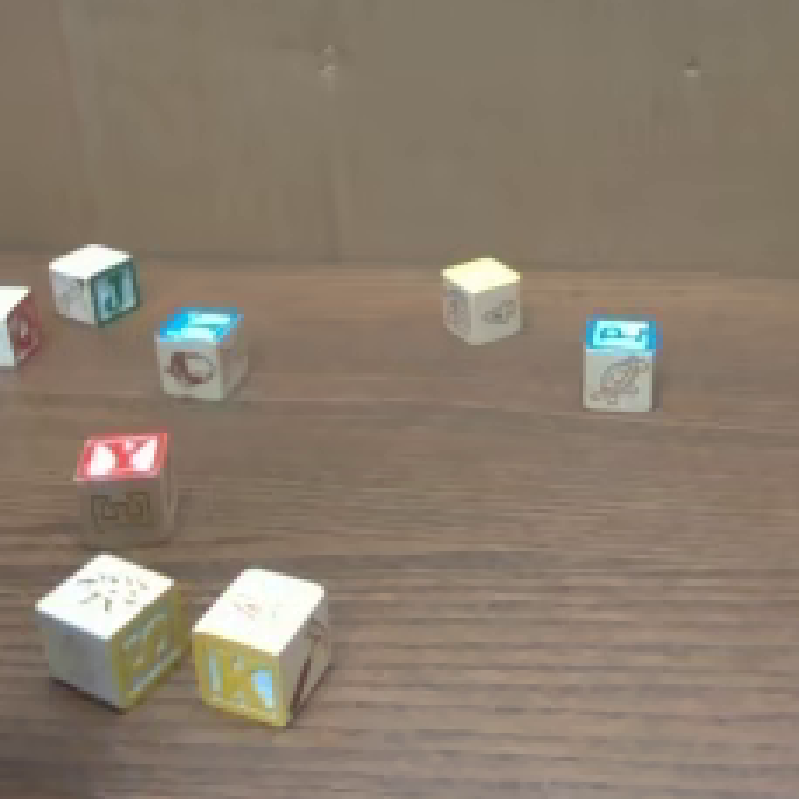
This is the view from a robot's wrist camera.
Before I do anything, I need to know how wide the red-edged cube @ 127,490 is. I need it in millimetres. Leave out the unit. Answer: 32
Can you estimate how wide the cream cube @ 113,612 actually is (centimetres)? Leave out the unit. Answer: 4.3
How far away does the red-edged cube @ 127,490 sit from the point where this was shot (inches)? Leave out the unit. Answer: 15.9
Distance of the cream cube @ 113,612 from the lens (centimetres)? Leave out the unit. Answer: 33.5
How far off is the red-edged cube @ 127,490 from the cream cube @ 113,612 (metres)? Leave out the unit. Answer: 0.075
